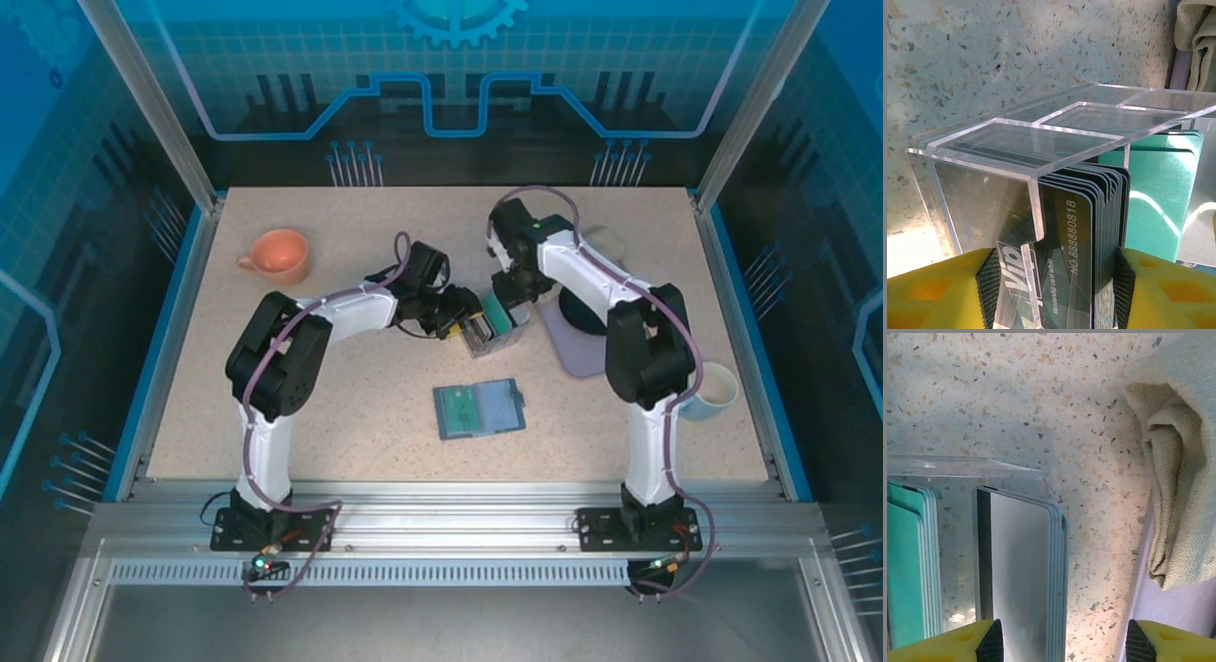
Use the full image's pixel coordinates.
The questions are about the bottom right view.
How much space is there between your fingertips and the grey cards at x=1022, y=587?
0.7 in
